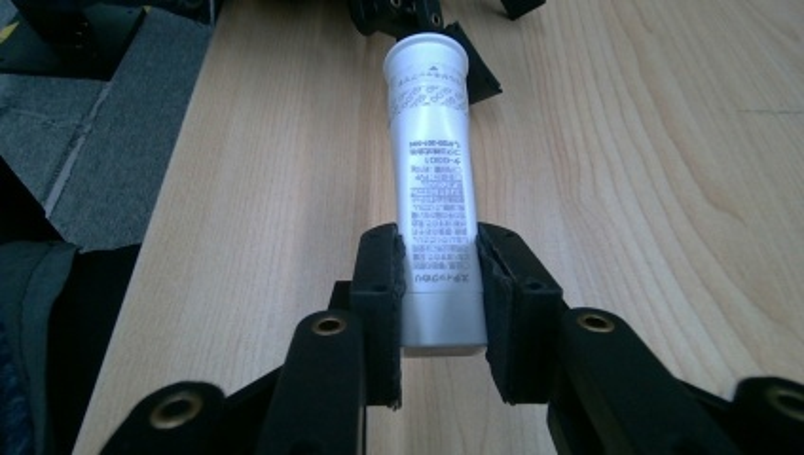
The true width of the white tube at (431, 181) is 17 millimeters.
